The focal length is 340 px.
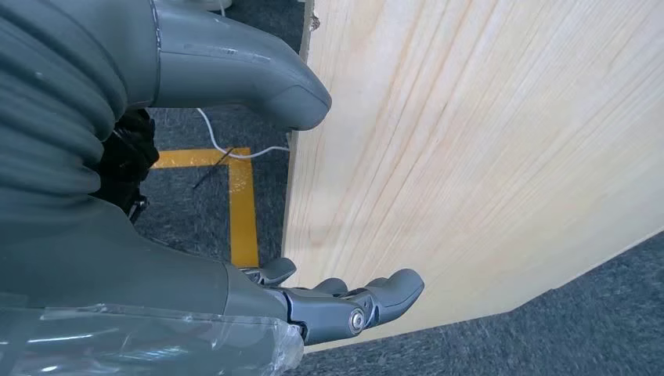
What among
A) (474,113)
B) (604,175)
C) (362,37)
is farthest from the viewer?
(604,175)

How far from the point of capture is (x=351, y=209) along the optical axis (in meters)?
0.25

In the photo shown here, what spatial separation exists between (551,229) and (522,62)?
0.28 metres

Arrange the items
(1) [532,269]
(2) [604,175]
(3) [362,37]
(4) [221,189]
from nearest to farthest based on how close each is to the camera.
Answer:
(3) [362,37] → (2) [604,175] → (1) [532,269] → (4) [221,189]

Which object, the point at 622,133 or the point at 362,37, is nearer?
the point at 362,37

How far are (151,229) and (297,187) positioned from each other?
0.70 metres

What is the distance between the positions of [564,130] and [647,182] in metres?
0.19

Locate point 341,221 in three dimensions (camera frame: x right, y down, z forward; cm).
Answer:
(0.8, 2.2, 26.1)

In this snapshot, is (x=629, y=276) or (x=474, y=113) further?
(x=629, y=276)

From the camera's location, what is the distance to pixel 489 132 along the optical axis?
0.21 metres

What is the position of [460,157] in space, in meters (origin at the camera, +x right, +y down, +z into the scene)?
(0.087, -0.024, 0.228)

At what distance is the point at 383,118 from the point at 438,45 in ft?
0.15

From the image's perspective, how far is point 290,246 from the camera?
0.28m

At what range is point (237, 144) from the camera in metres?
0.92

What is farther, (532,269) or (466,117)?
(532,269)

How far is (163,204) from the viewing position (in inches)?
31.87

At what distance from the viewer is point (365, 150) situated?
0.20m

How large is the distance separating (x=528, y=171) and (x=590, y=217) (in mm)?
186

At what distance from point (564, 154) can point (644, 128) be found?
5.7 centimetres

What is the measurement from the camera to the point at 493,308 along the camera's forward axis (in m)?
0.71

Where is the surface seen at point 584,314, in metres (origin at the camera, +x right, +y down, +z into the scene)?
(0.617, 0.297, 0.812)

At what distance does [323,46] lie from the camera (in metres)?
0.14

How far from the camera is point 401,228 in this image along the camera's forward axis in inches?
11.62
